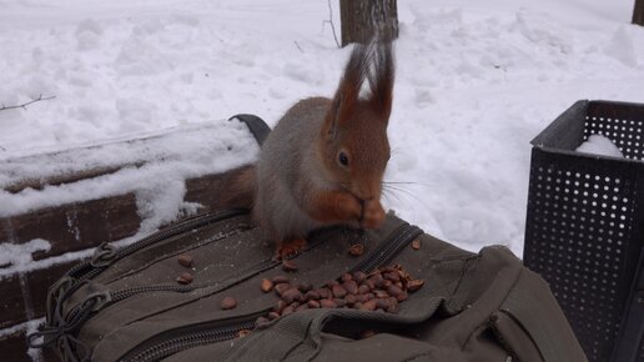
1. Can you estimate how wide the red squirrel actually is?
My estimate is 9.6 centimeters.
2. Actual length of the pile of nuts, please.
Approximately 12.1 centimeters.
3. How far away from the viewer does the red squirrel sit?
80.2 centimeters or so.
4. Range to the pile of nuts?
71.4 centimeters, roughly.
